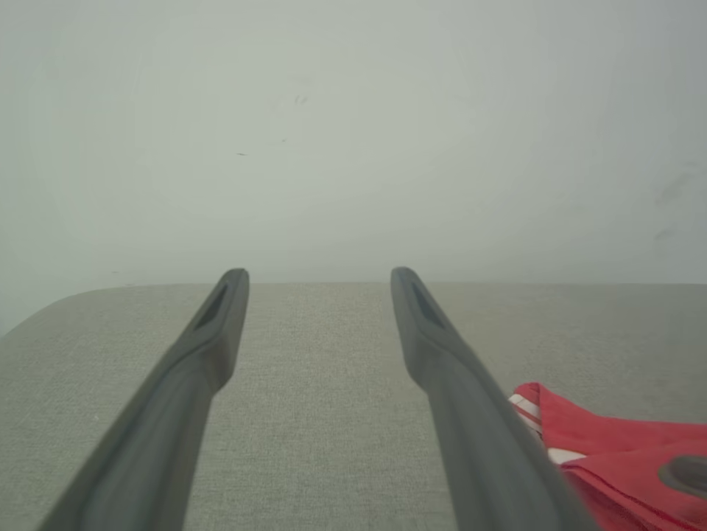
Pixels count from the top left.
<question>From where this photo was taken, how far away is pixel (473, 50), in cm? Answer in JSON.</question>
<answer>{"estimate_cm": 58.3}</answer>
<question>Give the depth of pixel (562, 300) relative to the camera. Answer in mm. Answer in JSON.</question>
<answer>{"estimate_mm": 494}</answer>
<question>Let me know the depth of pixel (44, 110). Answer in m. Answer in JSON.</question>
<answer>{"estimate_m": 0.553}</answer>
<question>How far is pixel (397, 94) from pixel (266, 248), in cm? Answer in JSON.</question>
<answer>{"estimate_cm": 36.1}</answer>
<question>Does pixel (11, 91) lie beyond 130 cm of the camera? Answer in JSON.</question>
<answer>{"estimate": false}</answer>
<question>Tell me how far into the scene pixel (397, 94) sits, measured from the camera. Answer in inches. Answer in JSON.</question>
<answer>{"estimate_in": 23.5}</answer>
